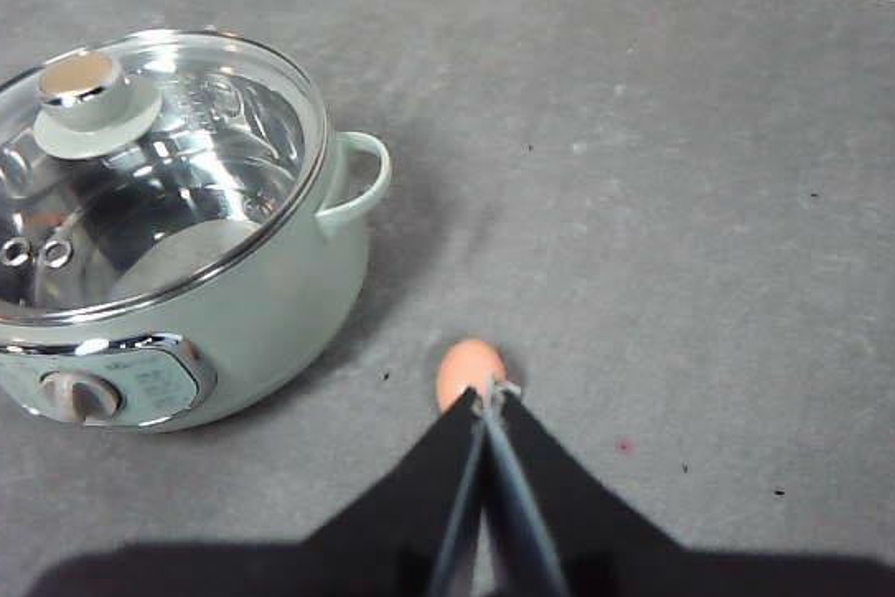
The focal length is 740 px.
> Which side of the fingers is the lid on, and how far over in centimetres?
24.2 cm to the left
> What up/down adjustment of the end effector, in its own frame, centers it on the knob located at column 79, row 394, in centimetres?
13.3 cm down
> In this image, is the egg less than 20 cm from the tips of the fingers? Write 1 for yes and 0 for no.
0
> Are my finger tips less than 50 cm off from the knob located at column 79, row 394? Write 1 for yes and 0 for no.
1
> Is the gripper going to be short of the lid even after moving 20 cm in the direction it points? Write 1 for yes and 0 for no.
1
